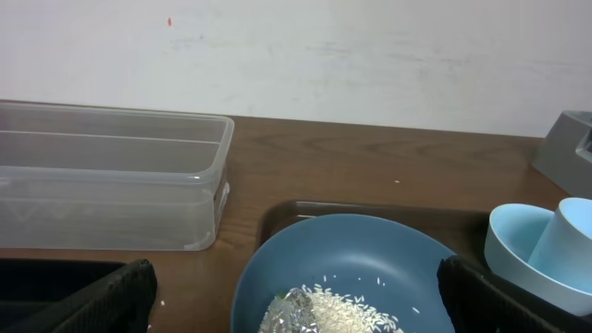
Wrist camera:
Input: how far is the bowl near column 370, row 254 in front of gripper along the direction its pointing
I need it in millimeters.
Output: 158
Input: So is the bowl near column 370, row 254 left of the fingers, or right of them?
Output: right
